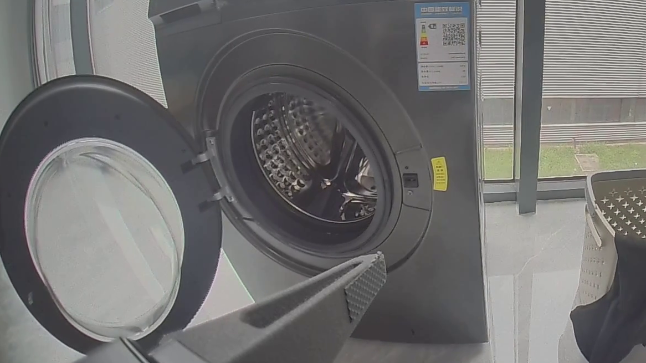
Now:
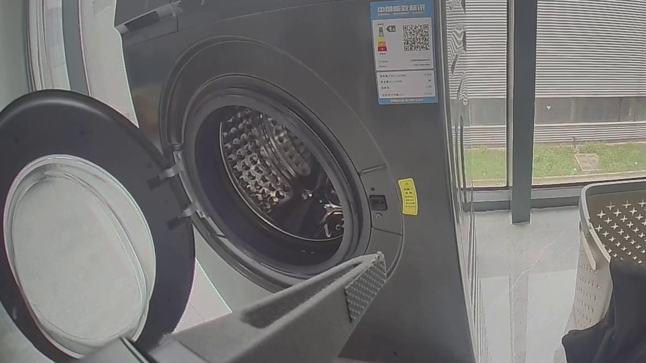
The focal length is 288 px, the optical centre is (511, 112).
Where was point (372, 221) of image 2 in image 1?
[402, 198]
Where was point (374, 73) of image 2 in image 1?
[415, 64]
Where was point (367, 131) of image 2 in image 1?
[405, 115]
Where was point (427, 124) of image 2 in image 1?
[460, 109]
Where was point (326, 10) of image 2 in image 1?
[373, 9]
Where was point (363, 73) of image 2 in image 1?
[405, 64]
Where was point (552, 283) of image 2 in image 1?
[558, 268]
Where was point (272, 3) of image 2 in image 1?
[322, 0]
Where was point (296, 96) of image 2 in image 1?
[340, 84]
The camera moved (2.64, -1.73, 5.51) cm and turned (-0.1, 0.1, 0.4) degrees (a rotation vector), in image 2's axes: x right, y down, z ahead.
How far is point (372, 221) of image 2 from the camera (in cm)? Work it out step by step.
Match in image 1: (402, 198)
Lens distortion: too large to triangulate
Depth ≈ 35.4 cm
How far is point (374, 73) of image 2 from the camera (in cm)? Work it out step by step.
Match in image 1: (415, 64)
Lens distortion: too large to triangulate
Depth ≈ 28.9 cm
